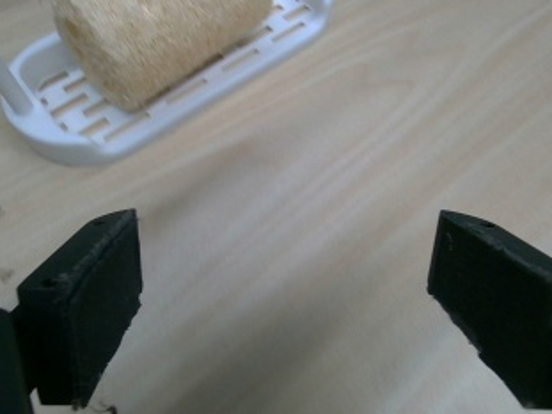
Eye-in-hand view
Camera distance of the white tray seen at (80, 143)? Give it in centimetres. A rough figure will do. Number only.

14

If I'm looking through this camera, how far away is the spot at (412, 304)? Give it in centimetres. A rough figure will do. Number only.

14

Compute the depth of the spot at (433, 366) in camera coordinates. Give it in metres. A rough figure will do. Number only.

0.13

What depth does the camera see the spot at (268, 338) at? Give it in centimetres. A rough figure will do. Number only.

13

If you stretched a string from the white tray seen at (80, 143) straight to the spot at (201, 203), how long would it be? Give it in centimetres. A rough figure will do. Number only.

5

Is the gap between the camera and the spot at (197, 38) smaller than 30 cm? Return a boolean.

true

